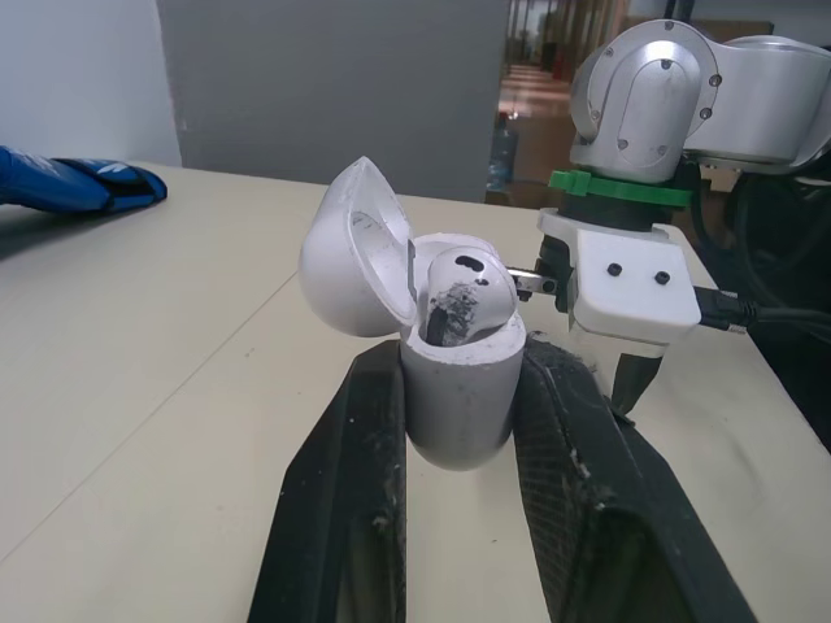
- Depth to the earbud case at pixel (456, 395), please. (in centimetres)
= 7.8
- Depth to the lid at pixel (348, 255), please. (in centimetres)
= 7.6
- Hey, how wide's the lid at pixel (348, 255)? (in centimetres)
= 1.8
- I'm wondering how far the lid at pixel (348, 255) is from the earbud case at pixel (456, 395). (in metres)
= 0.027
